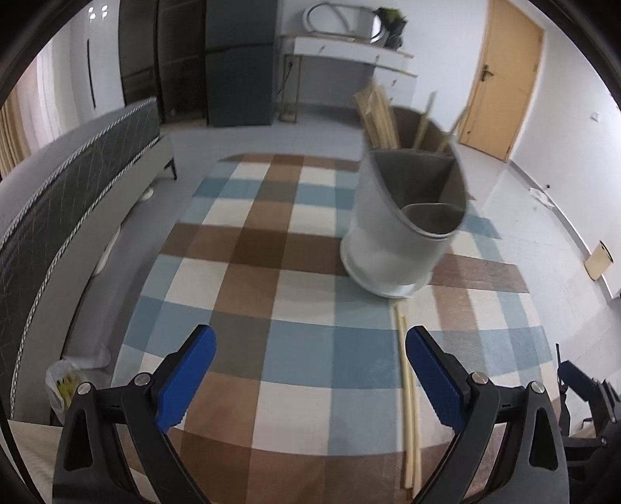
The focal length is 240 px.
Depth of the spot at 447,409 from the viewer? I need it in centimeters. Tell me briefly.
The spot at 447,409 has a depth from the camera of 6.3 cm.
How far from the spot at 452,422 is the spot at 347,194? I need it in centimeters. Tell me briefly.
The spot at 347,194 and the spot at 452,422 sit about 36.7 cm from each other.
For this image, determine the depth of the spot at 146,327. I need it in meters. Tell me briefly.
The camera sees the spot at 146,327 at a depth of 0.207 m.
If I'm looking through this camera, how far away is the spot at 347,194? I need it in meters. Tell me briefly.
The spot at 347,194 lies at roughly 0.382 m from the camera.
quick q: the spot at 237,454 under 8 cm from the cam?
nope
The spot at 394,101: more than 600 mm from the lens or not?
yep
